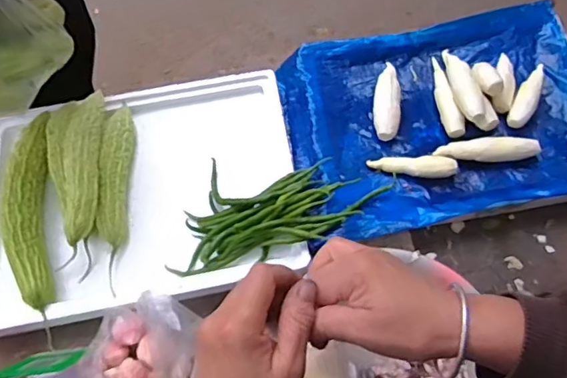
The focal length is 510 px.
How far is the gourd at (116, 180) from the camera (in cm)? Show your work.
Edge pixels: (125, 106), (112, 254)
Real span ≈ 28.7 cm
Apparent span = √((125 - 112)² + (254 - 106)²) = 149 px
Distance from the camera = focal length · real span / apparent span = 510 · 28.7 / 149 = 98.2 cm
